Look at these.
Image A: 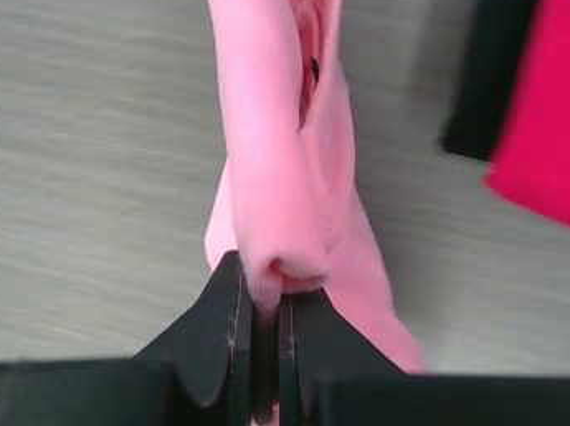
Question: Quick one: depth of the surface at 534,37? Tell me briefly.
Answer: The depth of the surface at 534,37 is 24.0 centimetres.

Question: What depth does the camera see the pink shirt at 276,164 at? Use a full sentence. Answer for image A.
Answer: The distance between the lens and the pink shirt at 276,164 is 12.7 centimetres.

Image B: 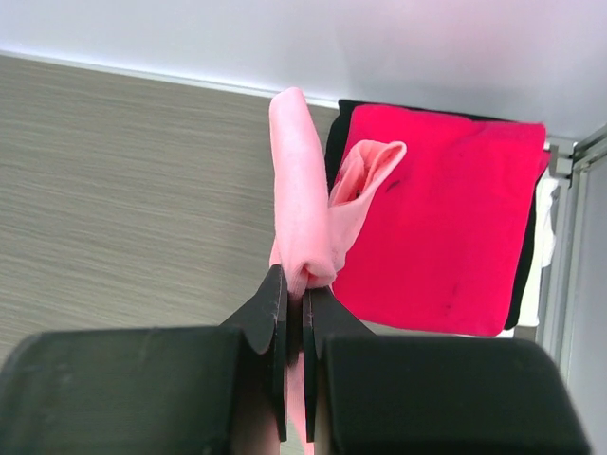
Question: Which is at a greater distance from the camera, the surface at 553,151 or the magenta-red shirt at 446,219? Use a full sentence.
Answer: Comparing the surface at 553,151 with the magenta-red shirt at 446,219, the object at greater depth is the surface at 553,151.

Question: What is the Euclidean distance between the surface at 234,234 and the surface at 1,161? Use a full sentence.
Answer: In the real scene, the surface at 234,234 and the surface at 1,161 are separated by 41.0 centimetres, point to point.

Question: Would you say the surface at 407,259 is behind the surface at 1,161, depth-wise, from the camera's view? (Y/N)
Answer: N.

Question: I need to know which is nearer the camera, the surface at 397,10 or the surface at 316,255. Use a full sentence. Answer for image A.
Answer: When the surface at 397,10 and the surface at 316,255 are compared by distance to the camera, the closer is the surface at 316,255.

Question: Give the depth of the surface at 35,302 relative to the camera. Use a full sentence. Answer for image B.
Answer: The surface at 35,302 appears at a camera distance of 53.2 centimetres.

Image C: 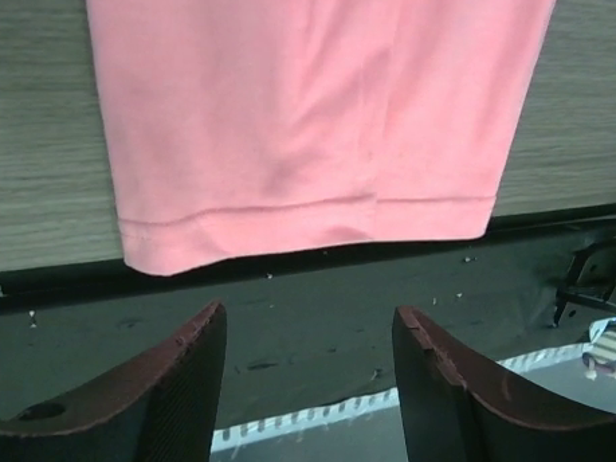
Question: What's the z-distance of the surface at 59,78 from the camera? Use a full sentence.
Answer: The range from the camera to the surface at 59,78 is 18.6 centimetres.

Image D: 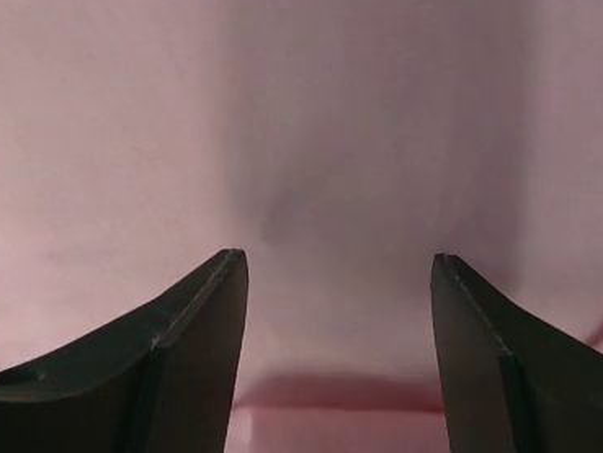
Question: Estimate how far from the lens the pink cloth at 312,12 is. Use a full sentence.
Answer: The pink cloth at 312,12 lies at roughly 13.6 centimetres from the camera.

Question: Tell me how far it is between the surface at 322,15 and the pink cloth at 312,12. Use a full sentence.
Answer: Between the surface at 322,15 and the pink cloth at 312,12, the distance is 0.2 centimetres.

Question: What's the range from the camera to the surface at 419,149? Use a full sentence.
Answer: The camera sees the surface at 419,149 at a depth of 14.4 centimetres.

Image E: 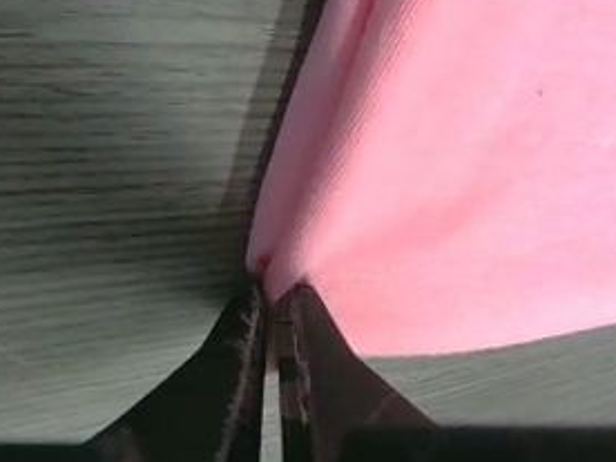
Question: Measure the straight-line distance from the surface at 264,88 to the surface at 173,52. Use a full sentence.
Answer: The Euclidean distance from the surface at 264,88 to the surface at 173,52 measures 1.7 centimetres.

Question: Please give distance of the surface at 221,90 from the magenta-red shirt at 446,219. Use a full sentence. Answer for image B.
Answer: The distance from the surface at 221,90 to the magenta-red shirt at 446,219 is 39.4 centimetres.

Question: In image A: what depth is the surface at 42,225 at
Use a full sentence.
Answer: The camera sees the surface at 42,225 at a depth of 39.2 centimetres.

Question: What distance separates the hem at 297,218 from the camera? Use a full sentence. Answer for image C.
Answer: The camera sees the hem at 297,218 at a depth of 23.9 centimetres.

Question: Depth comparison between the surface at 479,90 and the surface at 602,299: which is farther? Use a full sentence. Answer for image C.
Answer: When the surface at 479,90 and the surface at 602,299 are compared by camera distance, the farther is the surface at 602,299.

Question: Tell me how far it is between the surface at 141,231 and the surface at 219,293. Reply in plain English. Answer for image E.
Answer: Straight-line distance, the surface at 141,231 to the surface at 219,293: 2.3 centimetres.

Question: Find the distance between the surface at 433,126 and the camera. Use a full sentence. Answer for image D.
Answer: The camera sees the surface at 433,126 at a depth of 14.0 centimetres.

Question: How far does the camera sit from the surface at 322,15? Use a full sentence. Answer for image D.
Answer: Measured from the camera, the surface at 322,15 is 13.6 centimetres away.

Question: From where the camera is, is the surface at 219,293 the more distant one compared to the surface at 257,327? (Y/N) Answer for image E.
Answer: Y.

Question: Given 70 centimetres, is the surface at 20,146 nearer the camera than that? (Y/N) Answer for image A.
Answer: Y.

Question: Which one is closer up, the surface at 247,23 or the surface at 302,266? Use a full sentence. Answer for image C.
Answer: In the depth comparison of the surface at 247,23 and the surface at 302,266, the closer one is the surface at 247,23.

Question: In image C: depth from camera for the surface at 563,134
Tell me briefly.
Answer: The surface at 563,134 sits 28.4 centimetres from the camera.

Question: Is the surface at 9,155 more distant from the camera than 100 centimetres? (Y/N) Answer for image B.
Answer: N.

